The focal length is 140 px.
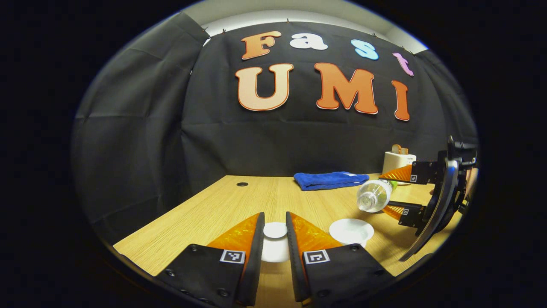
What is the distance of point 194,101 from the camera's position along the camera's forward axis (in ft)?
2.018

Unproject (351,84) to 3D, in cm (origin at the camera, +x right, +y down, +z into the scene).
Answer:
(42.7, -45.6, 56.9)

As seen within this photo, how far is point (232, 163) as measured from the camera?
776mm

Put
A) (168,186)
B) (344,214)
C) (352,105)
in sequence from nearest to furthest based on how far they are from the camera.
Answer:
1. (344,214)
2. (168,186)
3. (352,105)

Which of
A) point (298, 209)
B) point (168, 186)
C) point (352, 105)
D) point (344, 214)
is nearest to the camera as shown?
point (344, 214)

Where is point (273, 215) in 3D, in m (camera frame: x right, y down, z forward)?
(-0.001, 0.195, 0.373)

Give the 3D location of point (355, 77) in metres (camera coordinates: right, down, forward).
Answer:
(0.466, -0.520, 0.546)

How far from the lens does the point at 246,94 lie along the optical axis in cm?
66.3

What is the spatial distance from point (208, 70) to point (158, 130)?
0.495m

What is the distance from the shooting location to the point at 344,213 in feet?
1.138

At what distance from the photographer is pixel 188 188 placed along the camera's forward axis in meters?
0.668

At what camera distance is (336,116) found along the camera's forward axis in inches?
25.22

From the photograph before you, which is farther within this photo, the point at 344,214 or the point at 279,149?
the point at 279,149

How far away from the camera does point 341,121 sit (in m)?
0.642

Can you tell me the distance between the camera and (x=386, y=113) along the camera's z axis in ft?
1.850

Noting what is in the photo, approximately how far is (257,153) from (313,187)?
14.35 inches

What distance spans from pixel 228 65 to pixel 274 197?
860mm

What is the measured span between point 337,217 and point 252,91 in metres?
0.747

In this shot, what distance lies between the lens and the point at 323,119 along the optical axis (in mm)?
657

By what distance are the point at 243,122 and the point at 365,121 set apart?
682 mm

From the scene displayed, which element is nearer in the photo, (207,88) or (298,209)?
(298,209)

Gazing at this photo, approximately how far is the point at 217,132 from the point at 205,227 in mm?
585

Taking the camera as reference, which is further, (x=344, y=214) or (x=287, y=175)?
(x=287, y=175)
